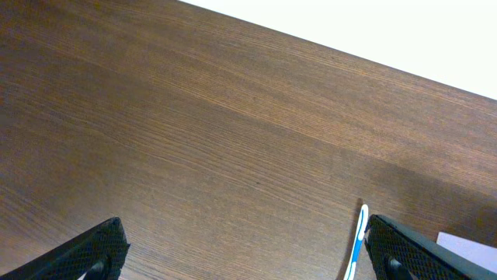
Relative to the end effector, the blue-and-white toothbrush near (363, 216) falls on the right.
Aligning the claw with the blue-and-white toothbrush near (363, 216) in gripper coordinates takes 0.164 m right and 0.186 m down.
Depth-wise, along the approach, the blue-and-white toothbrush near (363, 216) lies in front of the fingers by 0.208 m.
